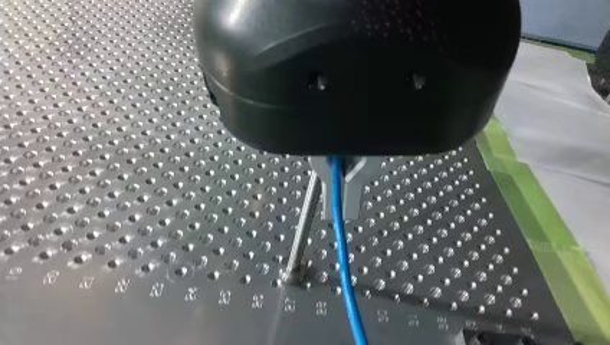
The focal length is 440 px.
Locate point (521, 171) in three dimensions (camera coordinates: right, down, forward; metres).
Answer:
(0.216, -0.015, 0.447)

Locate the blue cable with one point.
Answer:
[343,265]

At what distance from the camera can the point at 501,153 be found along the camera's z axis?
0.466 m

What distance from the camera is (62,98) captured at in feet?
1.276

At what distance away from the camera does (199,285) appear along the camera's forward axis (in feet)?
0.884

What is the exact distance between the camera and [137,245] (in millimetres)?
283

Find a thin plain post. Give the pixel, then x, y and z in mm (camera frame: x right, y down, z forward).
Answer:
(302,224), at (-4, 23, 257)

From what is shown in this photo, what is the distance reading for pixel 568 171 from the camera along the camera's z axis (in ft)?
1.545

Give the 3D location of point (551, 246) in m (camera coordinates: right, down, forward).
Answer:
(0.201, 0.050, 0.365)

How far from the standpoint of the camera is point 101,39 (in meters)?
0.486

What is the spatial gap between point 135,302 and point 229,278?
2.20 inches

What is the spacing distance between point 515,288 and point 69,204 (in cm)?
32.0

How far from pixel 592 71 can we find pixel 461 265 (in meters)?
0.663

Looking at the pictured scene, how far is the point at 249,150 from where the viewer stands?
15.10 inches

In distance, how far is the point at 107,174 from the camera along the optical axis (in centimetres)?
32.7

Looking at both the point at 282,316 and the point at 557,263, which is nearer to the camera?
the point at 282,316

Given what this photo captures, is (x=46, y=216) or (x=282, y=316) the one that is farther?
(x=46, y=216)

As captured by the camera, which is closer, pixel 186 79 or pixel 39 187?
pixel 39 187

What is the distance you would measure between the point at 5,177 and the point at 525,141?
1.649ft
